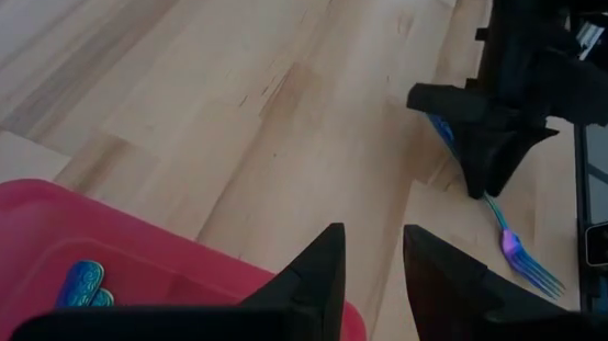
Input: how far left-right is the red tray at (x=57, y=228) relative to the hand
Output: left 185 mm
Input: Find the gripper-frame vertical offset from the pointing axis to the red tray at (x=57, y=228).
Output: down 43 mm
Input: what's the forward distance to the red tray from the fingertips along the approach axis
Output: about 91 mm
